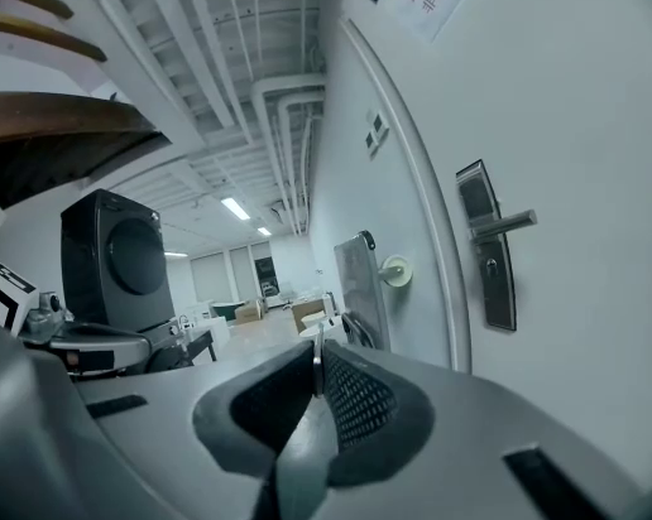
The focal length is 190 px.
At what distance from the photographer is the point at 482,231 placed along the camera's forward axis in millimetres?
312

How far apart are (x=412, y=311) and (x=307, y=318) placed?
257.5 centimetres

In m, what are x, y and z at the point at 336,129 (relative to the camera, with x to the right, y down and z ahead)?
(0.075, -0.859, 1.095)

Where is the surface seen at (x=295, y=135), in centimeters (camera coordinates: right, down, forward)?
(-31.9, -129.2, 173.9)

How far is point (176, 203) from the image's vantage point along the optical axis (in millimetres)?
2413

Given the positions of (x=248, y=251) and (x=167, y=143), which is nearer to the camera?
(x=167, y=143)

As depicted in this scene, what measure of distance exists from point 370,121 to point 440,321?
2.640 ft

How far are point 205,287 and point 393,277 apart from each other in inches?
196.58

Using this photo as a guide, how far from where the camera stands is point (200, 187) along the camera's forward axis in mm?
2168

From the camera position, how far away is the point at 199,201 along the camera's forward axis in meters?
2.458

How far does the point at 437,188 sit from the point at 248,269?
4.612m

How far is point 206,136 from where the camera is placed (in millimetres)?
1364

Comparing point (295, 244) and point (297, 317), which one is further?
point (295, 244)

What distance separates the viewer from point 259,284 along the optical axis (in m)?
4.603

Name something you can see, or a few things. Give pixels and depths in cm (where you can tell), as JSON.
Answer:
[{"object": "door lock", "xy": [494, 251], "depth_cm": 29.3}, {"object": "key", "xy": [319, 366]}]

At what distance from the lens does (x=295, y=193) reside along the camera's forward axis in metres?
2.911

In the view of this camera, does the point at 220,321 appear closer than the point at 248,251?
Yes

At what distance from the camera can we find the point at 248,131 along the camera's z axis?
1.351 m
